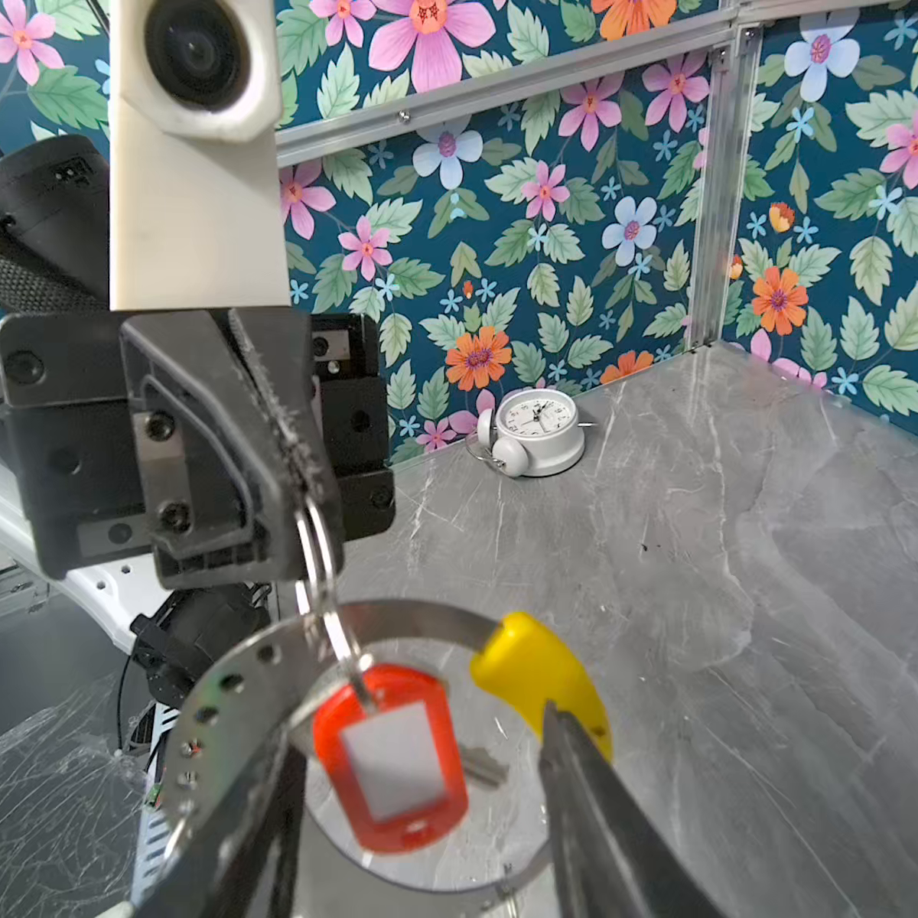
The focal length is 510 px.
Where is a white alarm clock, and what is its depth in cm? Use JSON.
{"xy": [536, 418], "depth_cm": 65.9}
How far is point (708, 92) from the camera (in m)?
0.68
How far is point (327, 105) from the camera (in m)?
0.56
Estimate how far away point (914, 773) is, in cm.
34.5
